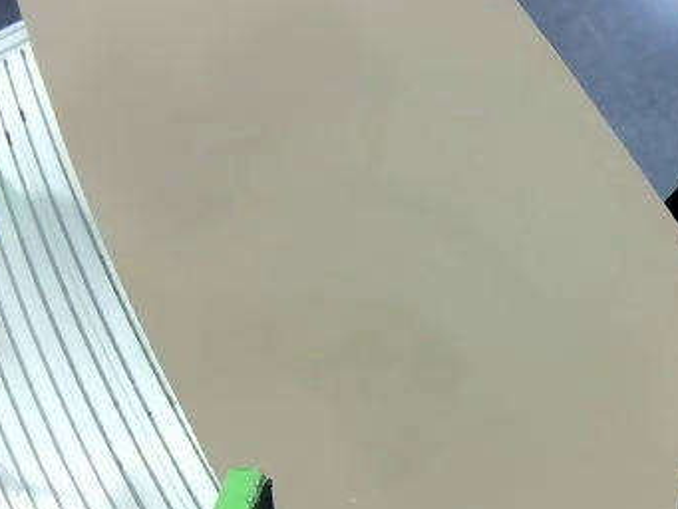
Prompt: The point at (675, 82) is less than 0.84 meters from camera, true? Yes or no?
Response: No

Prompt: The point at (78, 134) is less than 0.4 meters from camera, true? Yes or no?
Response: No

Prompt: The point at (144, 378) is less than 1 meter from camera, true? Yes or no?
Response: Yes

Prompt: The point at (132, 265) is less than 0.3 meters from camera, true? Yes or no?
Response: No

Prompt: The point at (571, 364) is less than 1 meter from camera, true? Yes or no?
Response: Yes

Prompt: The point at (635, 96) is less than 5 meters from camera, true? Yes or no?
Response: Yes

